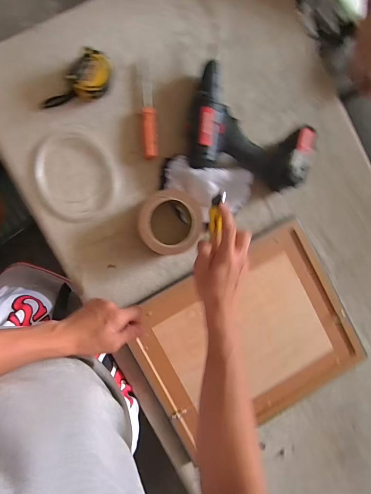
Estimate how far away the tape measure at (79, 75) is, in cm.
52.4
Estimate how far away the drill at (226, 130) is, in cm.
53.4
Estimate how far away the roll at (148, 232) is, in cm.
53.1
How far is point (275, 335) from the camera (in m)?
0.559
